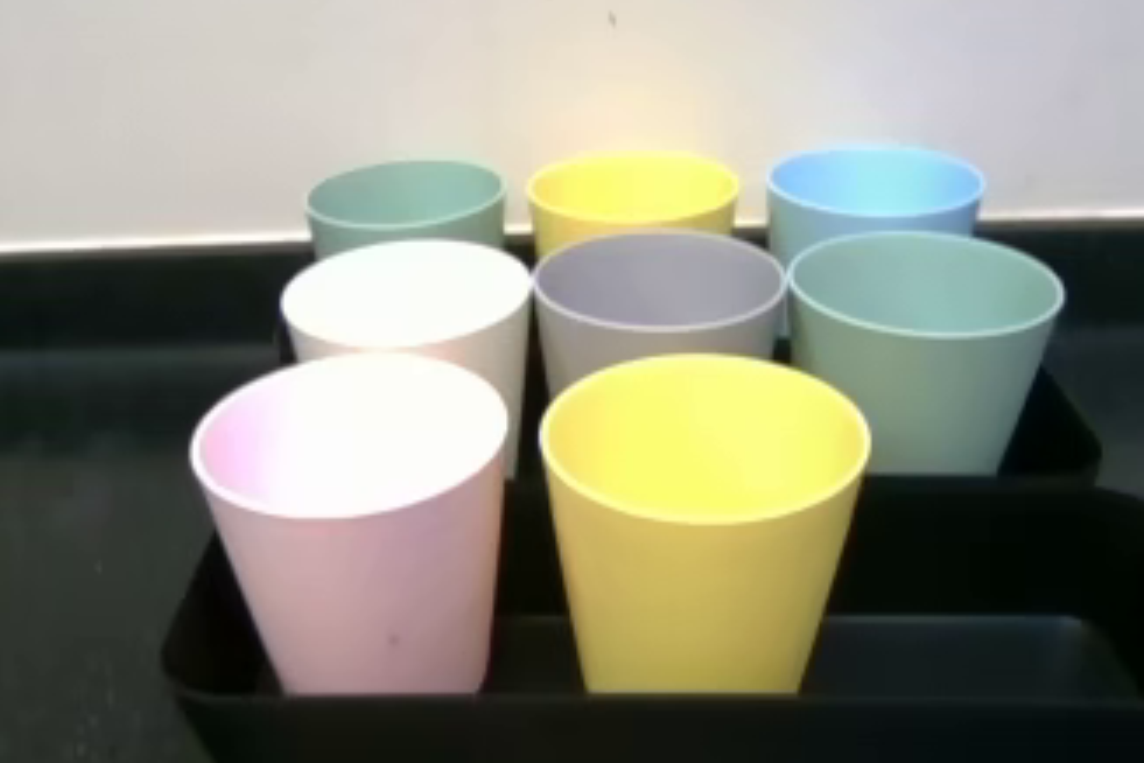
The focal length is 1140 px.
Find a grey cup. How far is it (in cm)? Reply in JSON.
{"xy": [648, 292], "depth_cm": 35.8}
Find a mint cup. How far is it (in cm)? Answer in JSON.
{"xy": [960, 292], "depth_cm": 34.0}
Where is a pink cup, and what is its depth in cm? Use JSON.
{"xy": [348, 453], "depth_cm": 28.6}
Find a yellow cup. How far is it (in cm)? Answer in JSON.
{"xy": [704, 446], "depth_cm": 28.6}
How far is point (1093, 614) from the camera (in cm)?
31.7
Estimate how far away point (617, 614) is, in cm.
24.9
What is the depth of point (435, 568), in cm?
25.1
